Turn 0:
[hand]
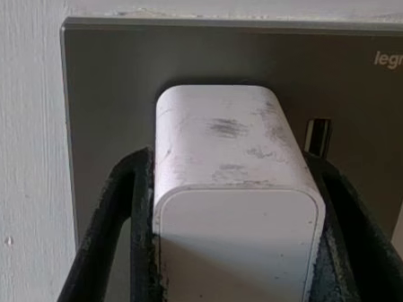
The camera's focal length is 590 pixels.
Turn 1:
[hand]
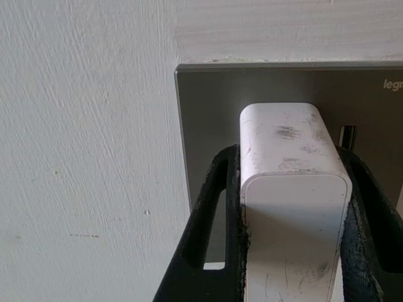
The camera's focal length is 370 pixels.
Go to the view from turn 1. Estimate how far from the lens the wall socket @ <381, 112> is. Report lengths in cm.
Approximately 12.5 centimetres

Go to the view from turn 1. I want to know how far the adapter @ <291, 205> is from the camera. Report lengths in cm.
Approximately 9.7 centimetres

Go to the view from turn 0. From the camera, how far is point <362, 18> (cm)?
Approximately 13.7 centimetres

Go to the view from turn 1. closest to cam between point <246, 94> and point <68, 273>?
Point <246, 94>

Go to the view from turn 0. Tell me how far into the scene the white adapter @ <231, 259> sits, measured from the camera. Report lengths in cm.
Approximately 10.4 centimetres

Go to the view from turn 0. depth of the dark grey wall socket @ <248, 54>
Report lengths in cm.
Approximately 13.2 centimetres

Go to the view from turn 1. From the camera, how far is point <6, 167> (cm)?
Approximately 16.0 centimetres

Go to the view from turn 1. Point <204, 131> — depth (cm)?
Approximately 13.5 centimetres

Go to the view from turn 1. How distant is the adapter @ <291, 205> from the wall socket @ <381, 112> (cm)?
Approximately 5.6 centimetres

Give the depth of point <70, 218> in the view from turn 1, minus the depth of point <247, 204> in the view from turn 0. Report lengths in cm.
7.2 centimetres

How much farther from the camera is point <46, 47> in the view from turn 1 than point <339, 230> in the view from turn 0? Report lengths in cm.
3.2 centimetres

